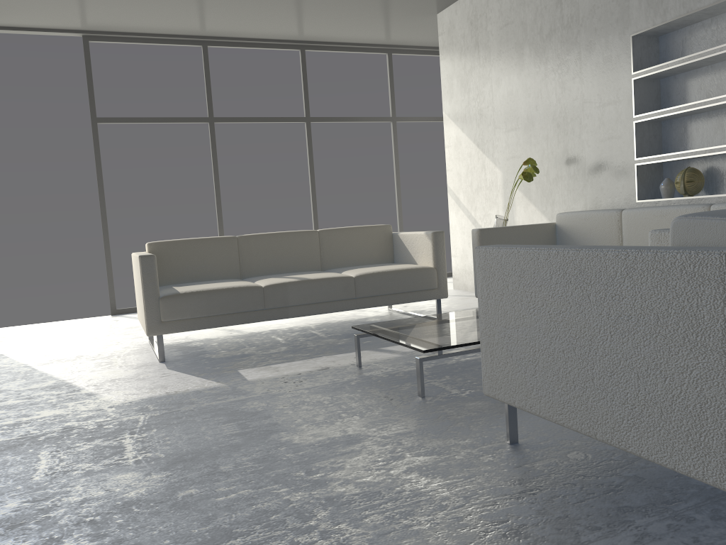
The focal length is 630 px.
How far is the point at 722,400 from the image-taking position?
1.12 m

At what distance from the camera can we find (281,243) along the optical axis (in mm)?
4257

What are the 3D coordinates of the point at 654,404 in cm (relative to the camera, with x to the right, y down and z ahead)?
(58, 26, 126)

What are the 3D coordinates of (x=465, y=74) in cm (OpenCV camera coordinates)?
(87, -168, 535)

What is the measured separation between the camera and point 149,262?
3.38 meters

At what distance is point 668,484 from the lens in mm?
1531

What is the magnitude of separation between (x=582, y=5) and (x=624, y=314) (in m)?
3.39

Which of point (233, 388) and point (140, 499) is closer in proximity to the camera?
point (140, 499)

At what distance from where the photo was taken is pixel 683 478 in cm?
156

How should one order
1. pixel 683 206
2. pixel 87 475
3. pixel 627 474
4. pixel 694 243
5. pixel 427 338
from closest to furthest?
pixel 694 243
pixel 627 474
pixel 87 475
pixel 427 338
pixel 683 206

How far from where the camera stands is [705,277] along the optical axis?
113 cm

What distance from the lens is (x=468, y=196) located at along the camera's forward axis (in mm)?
5486

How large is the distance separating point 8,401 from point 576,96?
12.2 feet

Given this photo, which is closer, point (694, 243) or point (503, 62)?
point (694, 243)

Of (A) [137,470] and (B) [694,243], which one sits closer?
(B) [694,243]

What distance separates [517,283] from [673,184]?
8.37 ft

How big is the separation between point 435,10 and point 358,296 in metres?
3.08

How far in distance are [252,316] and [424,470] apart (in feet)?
6.81

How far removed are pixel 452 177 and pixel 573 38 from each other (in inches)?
70.4

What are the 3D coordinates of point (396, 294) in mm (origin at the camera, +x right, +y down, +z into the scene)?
(212, 141, 3963)

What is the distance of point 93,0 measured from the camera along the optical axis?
188 inches

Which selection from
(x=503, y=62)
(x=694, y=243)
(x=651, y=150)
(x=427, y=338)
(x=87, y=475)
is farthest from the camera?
(x=503, y=62)

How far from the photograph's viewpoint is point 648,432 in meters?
1.28
